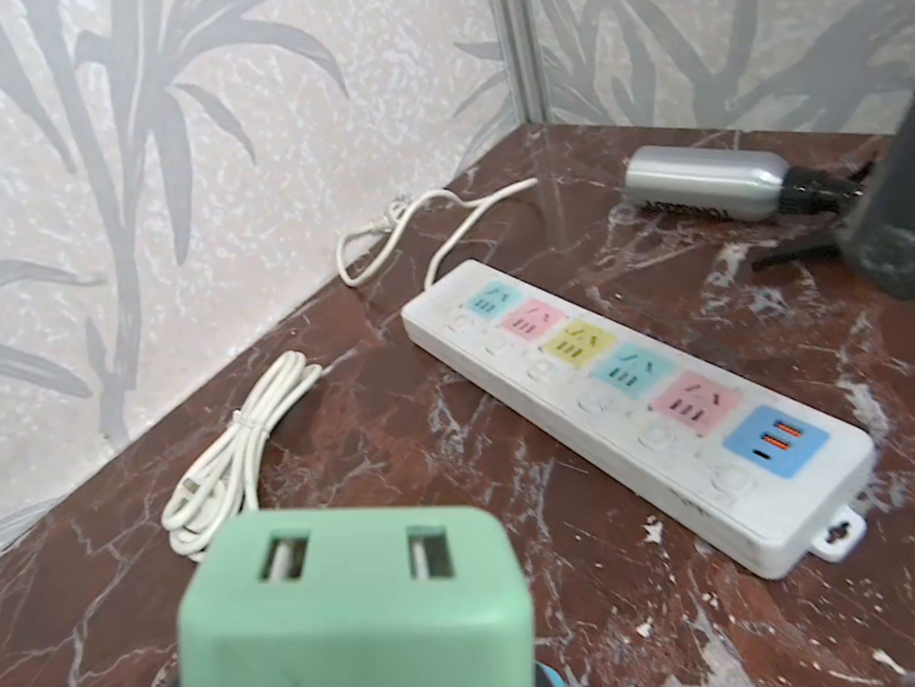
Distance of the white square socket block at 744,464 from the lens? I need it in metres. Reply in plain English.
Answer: From the lens, the white square socket block at 744,464 is about 0.304 metres away.
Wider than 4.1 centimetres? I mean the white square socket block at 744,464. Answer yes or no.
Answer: Yes.
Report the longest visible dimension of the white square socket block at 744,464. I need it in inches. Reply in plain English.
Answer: Based on the photo, the length of the white square socket block at 744,464 is estimated at 11.8 inches.
